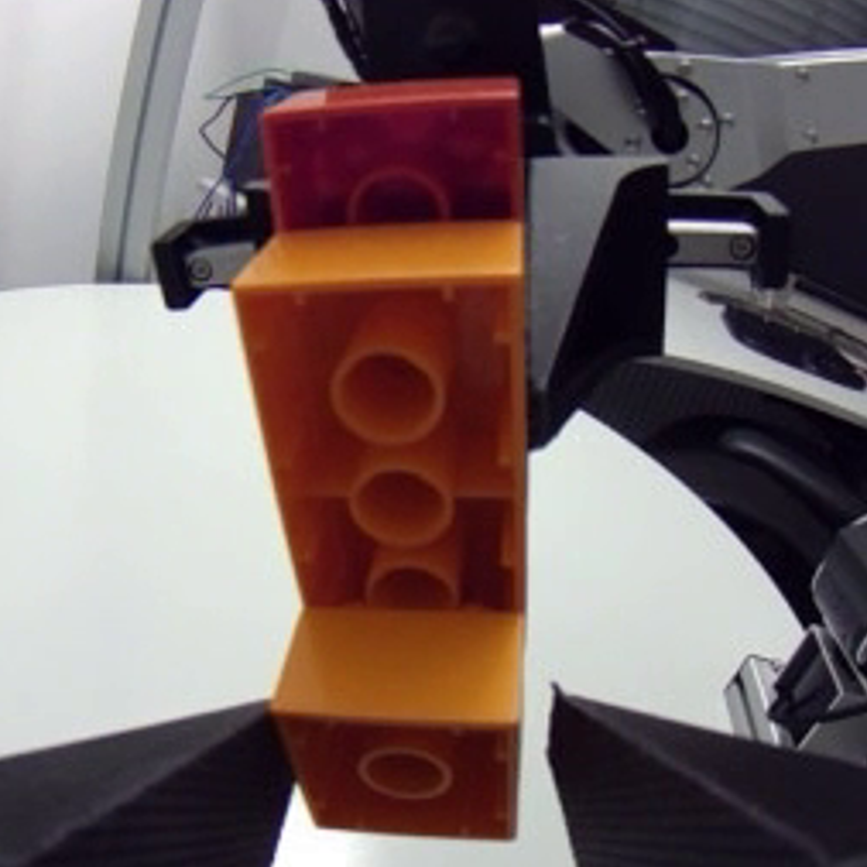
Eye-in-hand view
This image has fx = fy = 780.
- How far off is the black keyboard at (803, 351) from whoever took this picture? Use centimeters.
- Roughly 145.2 cm.
